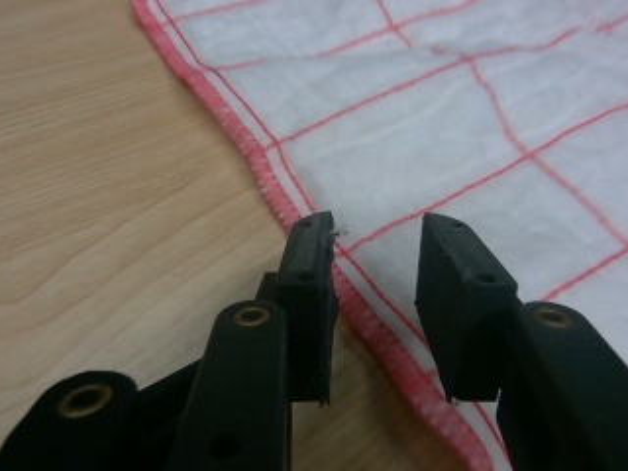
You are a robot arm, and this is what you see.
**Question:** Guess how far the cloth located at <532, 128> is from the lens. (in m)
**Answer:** 0.163 m.

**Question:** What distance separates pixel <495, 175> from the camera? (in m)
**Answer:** 0.151 m.

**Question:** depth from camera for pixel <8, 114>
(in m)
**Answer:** 0.163 m.

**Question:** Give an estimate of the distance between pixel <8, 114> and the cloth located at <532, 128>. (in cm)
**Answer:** 19.9 cm.

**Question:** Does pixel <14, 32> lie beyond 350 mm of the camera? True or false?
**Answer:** False.

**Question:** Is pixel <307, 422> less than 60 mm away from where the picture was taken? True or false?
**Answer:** False.

